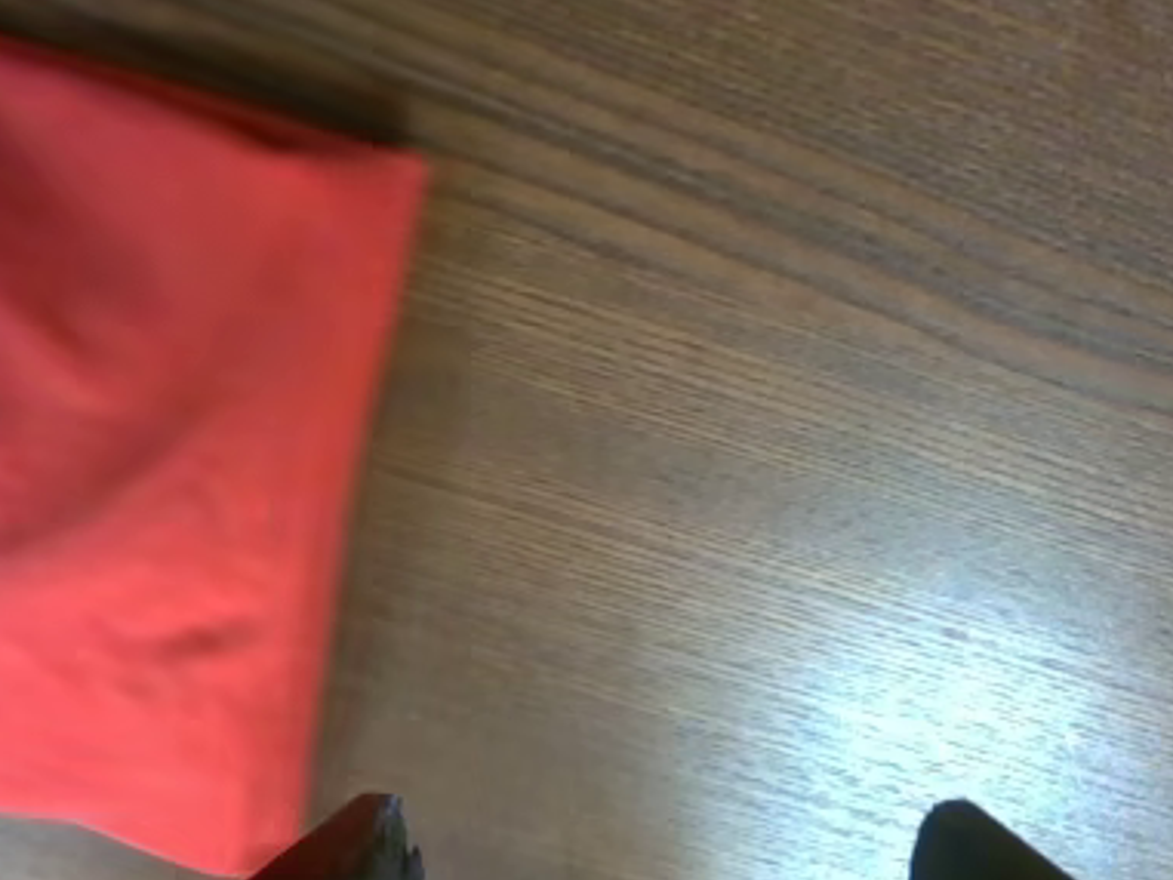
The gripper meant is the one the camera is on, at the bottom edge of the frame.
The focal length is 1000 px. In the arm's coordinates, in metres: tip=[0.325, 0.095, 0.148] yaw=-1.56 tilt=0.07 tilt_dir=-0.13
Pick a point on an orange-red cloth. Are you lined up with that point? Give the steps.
Orange-red cloth: at (41, 269)
Going straight down, the gripper lands at: (657, 394)
Offset right in the image: about -0.139 m
Offset up in the image: about 0.031 m
Image right, in the arm's axes = (cos(yaw), sin(yaw)) = (cos(-1.56), sin(-1.56)) = (0.011, -1.000)
Image up, in the arm's axes = (-sin(yaw), cos(yaw)) = (1.000, 0.011)
Move = offset right * image right + offset up * image up = -0.139 * (0.011, -1.000) + 0.031 * (1.000, 0.011) = (0.029, 0.139) m
Target = tip + move = (0.325, 0.095) + (0.029, 0.139) = (0.354, 0.234) m
Distance to move = sqrt(0.029^2 + 0.139^2) = 0.142 m
Lined up (within 0.02 m)? 0.142 >= 0.02, so no
